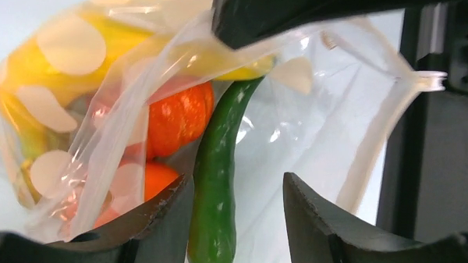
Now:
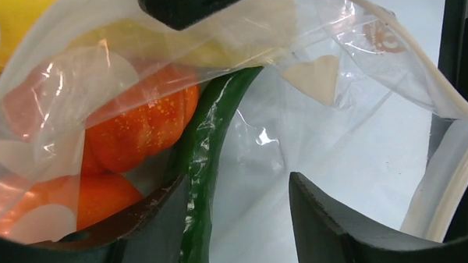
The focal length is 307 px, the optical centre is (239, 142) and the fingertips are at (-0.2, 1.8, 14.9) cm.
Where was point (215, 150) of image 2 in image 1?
[230, 147]
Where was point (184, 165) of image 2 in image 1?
[208, 156]
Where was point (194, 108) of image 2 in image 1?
[213, 108]
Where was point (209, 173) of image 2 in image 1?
[228, 164]
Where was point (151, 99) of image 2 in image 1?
[186, 99]
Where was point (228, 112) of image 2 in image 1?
[238, 116]
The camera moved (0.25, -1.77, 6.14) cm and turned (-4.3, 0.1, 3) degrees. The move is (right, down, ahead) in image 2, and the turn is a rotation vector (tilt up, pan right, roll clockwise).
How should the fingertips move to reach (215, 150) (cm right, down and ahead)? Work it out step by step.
Match in image 1: (230, 147)
Lens distortion: small
Corrected for the turn = (230, 147) rotated by (4.3, -0.1, -3) degrees = (229, 124)
Parallax in y = 124 - 150 = -26 px
Pixels from centre = 124 - 142 = -18 px
Depth = (focal length * move down - pixels from centre * move ahead) / parallax = (307 * (-1.77) - (-18) * 6.14) / (-26) = (-543.39 - (-110.52)) / (-26) = -432.87 / (-26) = 16.6 cm
Right of the camera = (x - centre x) * depth / focal length = (215 - 239) * 16.6 / 307 = -1.3 cm
Down from the camera = (y - centre y) * depth / focal length = (150 - 142) * 16.6 / 307 = 0.4 cm
From the fingertips = (right, down, depth) - fingertips = (-1.3, 0.4, 16.6) - (-0.2, 1.8, 14.9) = (-1.1, -1.4, 1.7) cm
Between the fingers? no
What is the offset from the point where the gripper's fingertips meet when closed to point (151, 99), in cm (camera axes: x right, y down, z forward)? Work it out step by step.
Match in image 1: (186, 99)
Lens distortion: small
Corrected for the turn = (186, 99) rotated by (4.3, -0.1, -3) degrees = (182, 78)
Parallax in x = 182 - 151 = 31 px
Pixels from centre = 182 - 239 = -57 px
Depth = (focal length * move right - pixels from centre * move ahead) / parallax = (307 * 0.25 - (-57) * 6.14) / 31 = (76.75 - (-349.98)) / 31 = 426.73 / 31 = 13.8 cm
Right of the camera = (x - centre x) * depth / focal length = (151 - 239) * 13.8 / 307 = -4.0 cm
Down from the camera = (y - centre y) * depth / focal length = (99 - 142) * 13.8 / 307 = -1.9 cm
From the fingertips = (right, down, depth) - fingertips = (-4.0, -1.9, 13.8) - (-0.2, 1.8, 14.9) = (-3.8, -3.7, -1.1) cm
Between the fingers? no
